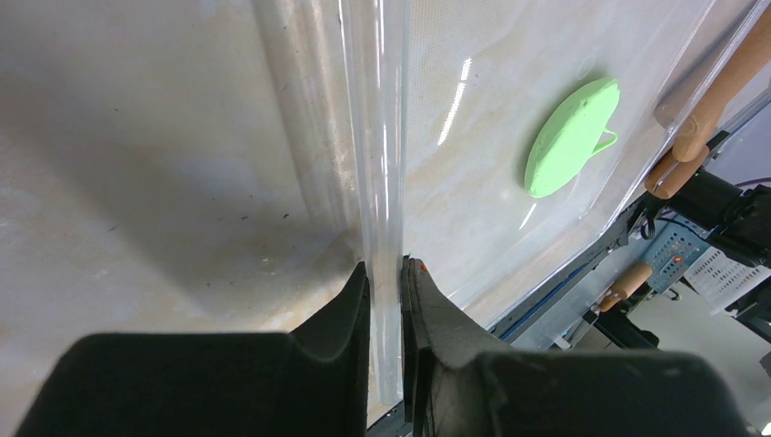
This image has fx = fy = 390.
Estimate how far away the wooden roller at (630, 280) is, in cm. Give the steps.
Physical span ~ 15.6 cm
Opposite edges: (600, 309), (647, 265)
Span in pixels = sqrt((647 - 600)**2 + (309 - 265)**2) = 64 px
Distance = focal length * physical span / span in pixels = 390 * 15.6 / 64 = 95.1 cm
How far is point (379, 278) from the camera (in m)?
0.16
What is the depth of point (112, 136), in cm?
7.0
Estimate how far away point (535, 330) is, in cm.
53.1
